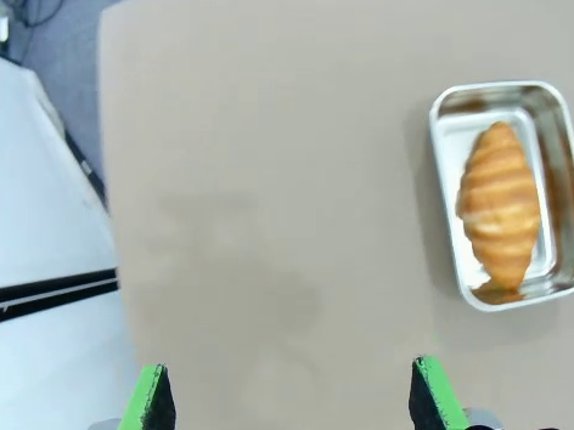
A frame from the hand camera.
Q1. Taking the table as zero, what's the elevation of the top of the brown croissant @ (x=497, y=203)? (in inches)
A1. 1.8

